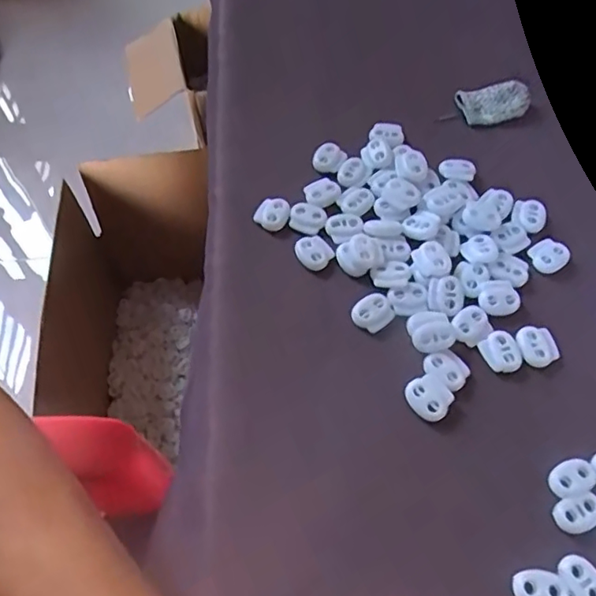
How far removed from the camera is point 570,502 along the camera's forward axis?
256mm

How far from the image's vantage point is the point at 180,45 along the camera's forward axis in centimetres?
100.8

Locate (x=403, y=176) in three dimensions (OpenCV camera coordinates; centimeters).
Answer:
(6.5, -7.5, 35.1)

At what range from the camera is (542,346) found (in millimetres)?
296

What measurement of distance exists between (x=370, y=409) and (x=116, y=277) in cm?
63.1

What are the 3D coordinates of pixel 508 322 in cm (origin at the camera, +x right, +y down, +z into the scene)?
(11.2, 1.3, 30.5)

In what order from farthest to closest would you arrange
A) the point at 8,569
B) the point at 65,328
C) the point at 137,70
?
the point at 137,70 → the point at 65,328 → the point at 8,569

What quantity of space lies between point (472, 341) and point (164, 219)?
568 mm

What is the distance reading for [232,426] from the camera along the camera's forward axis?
281 millimetres

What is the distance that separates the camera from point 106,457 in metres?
0.32

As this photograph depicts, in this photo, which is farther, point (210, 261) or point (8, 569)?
point (210, 261)

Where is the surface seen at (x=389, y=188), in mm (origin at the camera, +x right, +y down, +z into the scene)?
(56, -67, 346)

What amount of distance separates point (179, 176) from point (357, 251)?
1.500 ft

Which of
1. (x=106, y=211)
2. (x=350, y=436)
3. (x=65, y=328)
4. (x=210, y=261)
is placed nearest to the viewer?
(x=350, y=436)

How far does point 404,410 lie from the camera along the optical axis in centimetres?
28.0

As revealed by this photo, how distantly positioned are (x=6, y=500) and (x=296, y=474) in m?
0.12

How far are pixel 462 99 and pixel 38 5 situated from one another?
1.51 meters

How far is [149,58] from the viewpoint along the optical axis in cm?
100.6

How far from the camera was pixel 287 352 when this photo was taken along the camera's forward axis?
296 millimetres

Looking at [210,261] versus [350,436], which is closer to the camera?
[350,436]

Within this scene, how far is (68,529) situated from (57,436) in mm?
99

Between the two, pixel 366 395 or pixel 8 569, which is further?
pixel 366 395

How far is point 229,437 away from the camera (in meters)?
0.28
